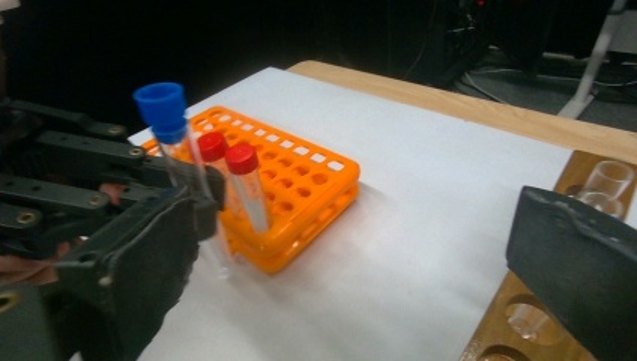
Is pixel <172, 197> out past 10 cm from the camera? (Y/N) N
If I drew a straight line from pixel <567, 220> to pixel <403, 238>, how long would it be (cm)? 22 cm
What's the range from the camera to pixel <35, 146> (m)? 0.15 m
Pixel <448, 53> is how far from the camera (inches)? 64 in
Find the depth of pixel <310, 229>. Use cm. 28 cm
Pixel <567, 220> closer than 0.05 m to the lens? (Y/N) N
